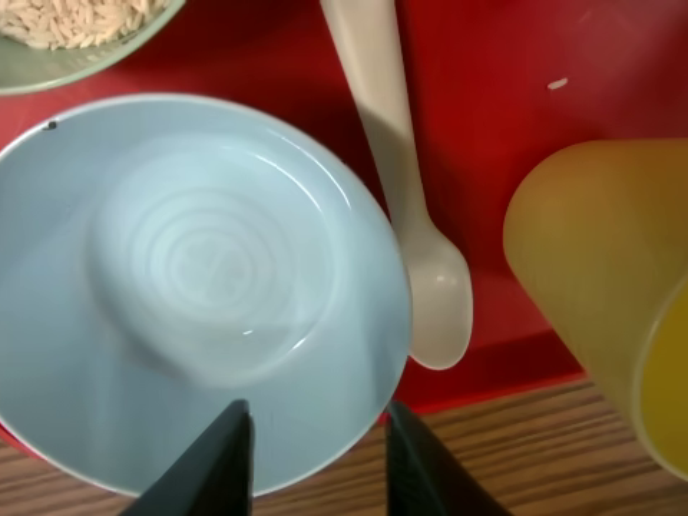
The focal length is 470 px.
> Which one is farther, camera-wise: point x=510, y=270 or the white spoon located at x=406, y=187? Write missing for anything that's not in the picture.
point x=510, y=270
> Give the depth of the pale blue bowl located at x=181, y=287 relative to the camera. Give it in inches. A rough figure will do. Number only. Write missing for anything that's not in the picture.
6
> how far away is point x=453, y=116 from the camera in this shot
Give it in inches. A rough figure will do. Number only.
6
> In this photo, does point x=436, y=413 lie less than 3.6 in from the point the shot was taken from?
No.
